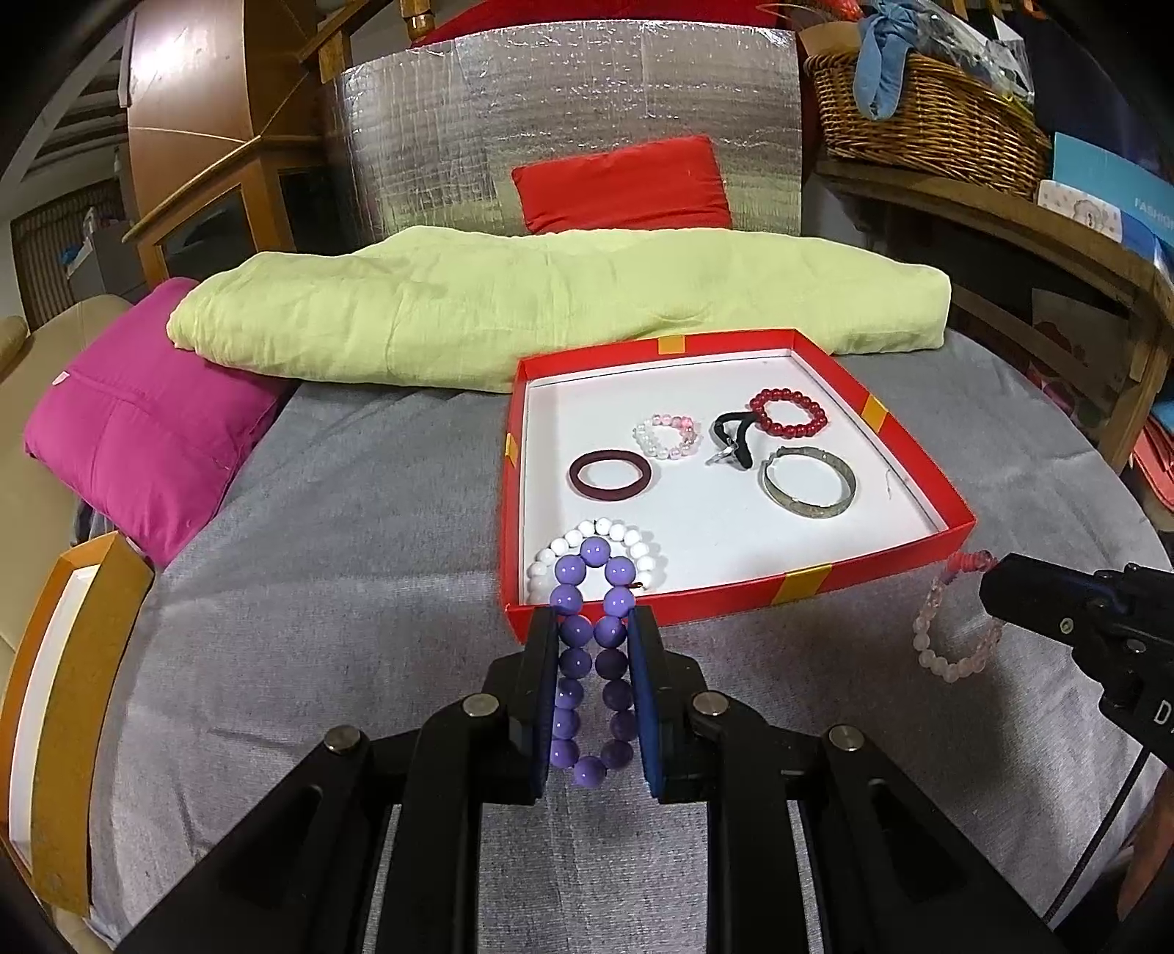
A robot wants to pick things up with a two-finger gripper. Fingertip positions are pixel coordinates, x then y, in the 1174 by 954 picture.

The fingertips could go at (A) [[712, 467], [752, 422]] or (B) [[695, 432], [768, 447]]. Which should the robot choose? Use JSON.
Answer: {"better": "B", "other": "finger_hits_object"}

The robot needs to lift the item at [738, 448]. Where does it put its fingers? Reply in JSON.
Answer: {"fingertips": [[698, 434], [767, 445]]}

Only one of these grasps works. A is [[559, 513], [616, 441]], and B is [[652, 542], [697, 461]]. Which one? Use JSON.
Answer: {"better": "A", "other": "misses"}

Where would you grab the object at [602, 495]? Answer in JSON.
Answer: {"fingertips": [[554, 485], [668, 473]]}

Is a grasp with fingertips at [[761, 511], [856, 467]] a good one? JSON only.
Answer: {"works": true}

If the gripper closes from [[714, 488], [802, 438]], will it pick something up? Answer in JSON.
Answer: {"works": false, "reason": "slips"}

